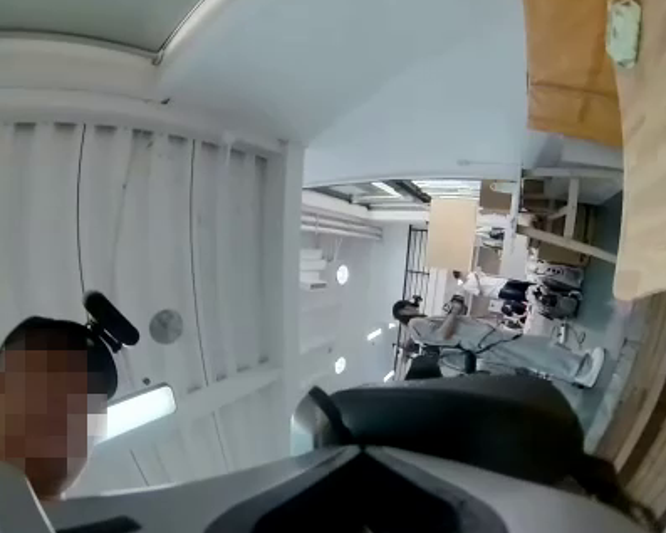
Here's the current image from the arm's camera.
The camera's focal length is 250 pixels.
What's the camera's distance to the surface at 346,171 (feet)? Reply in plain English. Roughly 9.1ft from the viewpoint.
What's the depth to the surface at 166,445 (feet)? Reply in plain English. I'd say 4.7ft.
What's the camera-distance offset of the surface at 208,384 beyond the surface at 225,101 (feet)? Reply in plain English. Looks like 1.4ft.
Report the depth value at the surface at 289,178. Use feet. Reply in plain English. Depth: 6.8ft.
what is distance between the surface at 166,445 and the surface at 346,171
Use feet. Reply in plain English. About 9.9ft apart.
